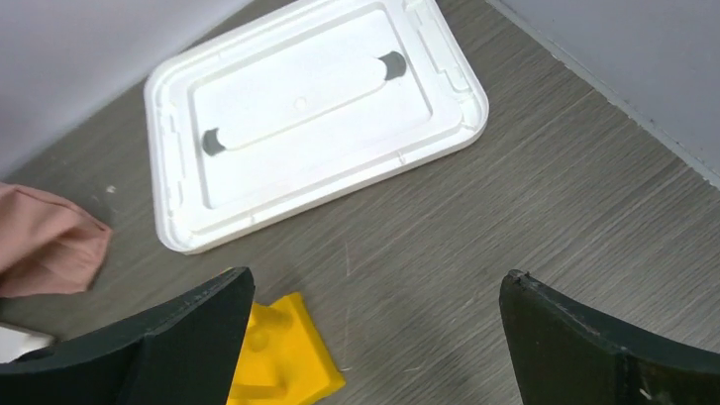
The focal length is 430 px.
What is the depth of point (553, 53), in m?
0.357
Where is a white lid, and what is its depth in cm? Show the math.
Position in the image: (329, 95)
Endpoints: (151, 165), (456, 43)
Size in pixels = √((456 − 151)² + (165 − 43)²) = 328 px
True size ≈ 29.5 cm
Depth = focal length × true size / size in pixels = 430 × 29.5 / 328 = 38.7 cm
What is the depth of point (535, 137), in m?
0.334
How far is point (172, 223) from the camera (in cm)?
37.1
